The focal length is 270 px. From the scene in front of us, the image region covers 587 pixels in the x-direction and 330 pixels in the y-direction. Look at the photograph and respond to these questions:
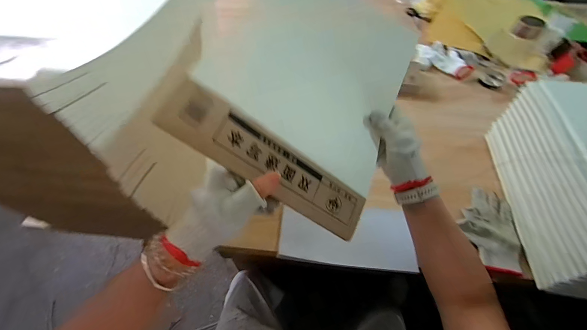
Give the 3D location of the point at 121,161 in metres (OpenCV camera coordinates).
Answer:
(-0.201, -0.004, 0.312)

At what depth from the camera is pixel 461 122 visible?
2.349ft

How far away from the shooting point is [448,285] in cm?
38.0

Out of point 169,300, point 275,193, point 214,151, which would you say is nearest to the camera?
point 214,151

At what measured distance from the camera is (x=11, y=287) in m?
1.171

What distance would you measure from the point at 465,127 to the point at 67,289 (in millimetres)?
1732

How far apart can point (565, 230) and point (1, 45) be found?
0.788 meters

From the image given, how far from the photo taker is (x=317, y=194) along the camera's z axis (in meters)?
0.324

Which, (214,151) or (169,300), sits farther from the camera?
(169,300)

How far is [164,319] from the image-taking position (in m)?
1.135

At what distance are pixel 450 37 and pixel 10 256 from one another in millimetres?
2060

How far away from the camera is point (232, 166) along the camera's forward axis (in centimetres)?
27.1

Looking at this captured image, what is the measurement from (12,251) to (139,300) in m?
1.440

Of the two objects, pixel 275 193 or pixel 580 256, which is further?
pixel 580 256

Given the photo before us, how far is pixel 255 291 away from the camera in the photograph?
2.445ft

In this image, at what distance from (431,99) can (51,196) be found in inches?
33.79

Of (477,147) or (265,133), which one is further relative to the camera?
(477,147)

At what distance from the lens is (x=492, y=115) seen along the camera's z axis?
68.6 centimetres

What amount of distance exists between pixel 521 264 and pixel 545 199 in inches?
5.00

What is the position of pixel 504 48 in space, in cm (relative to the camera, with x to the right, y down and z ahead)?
(78.1, -43.3, 99.5)

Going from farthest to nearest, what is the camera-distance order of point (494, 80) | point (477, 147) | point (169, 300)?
point (169, 300) > point (494, 80) > point (477, 147)

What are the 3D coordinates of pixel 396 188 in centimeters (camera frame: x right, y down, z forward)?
(16.0, 3.7, 41.7)

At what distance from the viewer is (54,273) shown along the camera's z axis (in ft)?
4.075
